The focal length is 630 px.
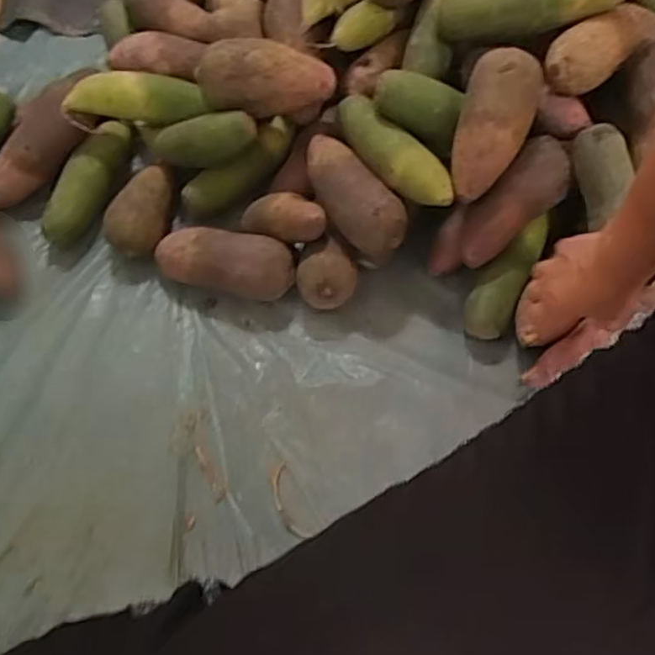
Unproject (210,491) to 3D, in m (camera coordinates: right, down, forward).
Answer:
(-0.115, 0.162, 0.627)

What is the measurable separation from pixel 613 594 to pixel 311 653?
12.3cm

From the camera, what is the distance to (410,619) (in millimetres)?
253

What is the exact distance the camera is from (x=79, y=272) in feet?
2.462

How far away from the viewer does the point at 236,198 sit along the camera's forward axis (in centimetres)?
77.4

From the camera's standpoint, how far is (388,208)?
2.165ft

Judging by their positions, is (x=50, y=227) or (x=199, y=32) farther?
(x=199, y=32)

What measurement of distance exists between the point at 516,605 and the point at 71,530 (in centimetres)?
47.6

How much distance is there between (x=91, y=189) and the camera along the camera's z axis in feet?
2.516

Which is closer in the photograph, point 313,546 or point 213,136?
point 313,546

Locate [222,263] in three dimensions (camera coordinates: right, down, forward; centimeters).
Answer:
(-11.5, -7.0, 69.5)

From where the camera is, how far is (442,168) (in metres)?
0.657

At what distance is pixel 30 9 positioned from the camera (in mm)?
951

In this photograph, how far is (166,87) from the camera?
2.450 ft

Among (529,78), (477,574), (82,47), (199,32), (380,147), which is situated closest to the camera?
(477,574)

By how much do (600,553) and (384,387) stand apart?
1.393 ft

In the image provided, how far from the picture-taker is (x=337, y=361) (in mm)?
696

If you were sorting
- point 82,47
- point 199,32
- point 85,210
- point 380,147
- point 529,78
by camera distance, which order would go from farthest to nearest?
point 82,47 → point 199,32 → point 85,210 → point 380,147 → point 529,78

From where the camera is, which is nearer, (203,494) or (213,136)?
(203,494)

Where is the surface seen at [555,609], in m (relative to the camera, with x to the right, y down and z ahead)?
(0.091, 0.112, 0.252)

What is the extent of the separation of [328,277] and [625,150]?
0.329 metres

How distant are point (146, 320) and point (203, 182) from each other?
178mm

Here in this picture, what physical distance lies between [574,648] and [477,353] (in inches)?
18.63
